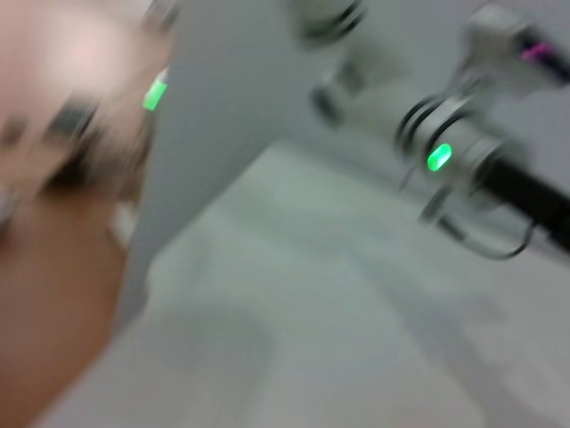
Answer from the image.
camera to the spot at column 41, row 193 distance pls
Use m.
Somewhere near 1.907 m.
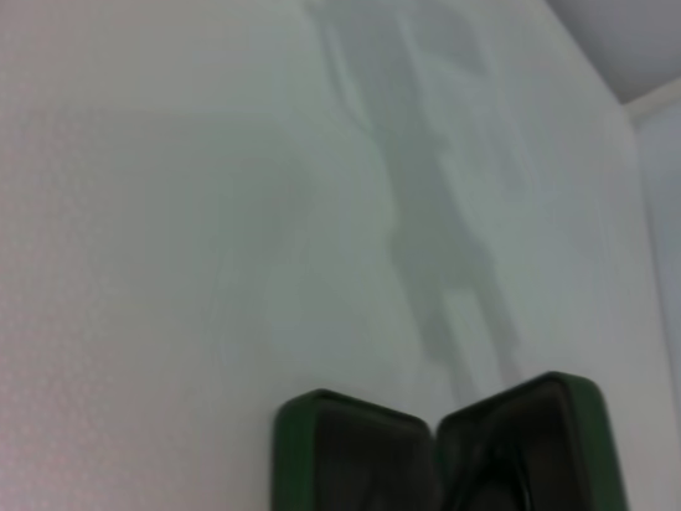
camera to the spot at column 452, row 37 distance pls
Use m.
Somewhere near 0.412 m.
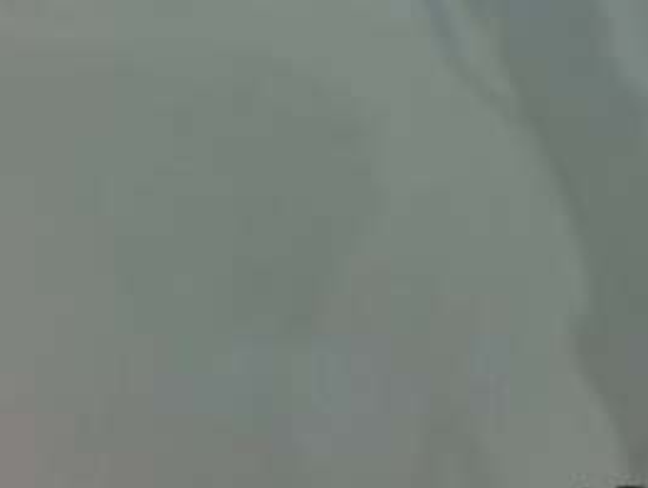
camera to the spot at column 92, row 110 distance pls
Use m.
Somewhere near 0.245 m.
